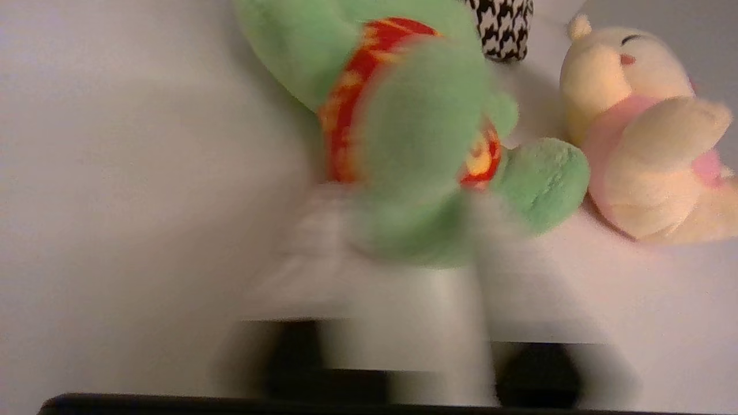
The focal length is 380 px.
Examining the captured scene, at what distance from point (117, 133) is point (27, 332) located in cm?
8.2

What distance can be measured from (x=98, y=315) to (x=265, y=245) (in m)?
0.055

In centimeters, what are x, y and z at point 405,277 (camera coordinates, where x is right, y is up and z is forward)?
(1.5, -2.7, 15.8)

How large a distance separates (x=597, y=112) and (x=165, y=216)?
257 mm

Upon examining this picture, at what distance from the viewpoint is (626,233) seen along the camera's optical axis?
24.9 cm

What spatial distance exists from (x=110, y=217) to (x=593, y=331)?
209 mm

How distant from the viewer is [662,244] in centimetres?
25.8

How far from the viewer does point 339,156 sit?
0.473ft

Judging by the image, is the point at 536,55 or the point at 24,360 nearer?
the point at 24,360

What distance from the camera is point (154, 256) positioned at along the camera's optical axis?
0.122 metres

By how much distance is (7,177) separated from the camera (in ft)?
0.396

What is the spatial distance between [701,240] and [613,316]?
0.308 ft

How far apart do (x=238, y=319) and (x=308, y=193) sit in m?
0.065

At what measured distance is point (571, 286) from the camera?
0.630ft

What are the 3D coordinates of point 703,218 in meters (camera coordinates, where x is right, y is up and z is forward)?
(0.196, -0.004, 0.218)

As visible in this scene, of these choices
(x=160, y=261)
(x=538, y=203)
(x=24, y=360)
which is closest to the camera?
(x=24, y=360)

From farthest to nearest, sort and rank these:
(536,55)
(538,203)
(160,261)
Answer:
(536,55), (538,203), (160,261)

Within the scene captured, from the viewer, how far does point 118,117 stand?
0.154 metres

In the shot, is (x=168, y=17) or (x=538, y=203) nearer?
(x=538, y=203)

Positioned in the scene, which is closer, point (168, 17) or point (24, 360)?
point (24, 360)

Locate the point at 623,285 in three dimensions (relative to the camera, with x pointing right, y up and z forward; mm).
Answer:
(143, -41, 210)

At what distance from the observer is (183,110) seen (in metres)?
0.170

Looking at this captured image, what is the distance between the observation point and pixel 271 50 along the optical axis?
172 millimetres
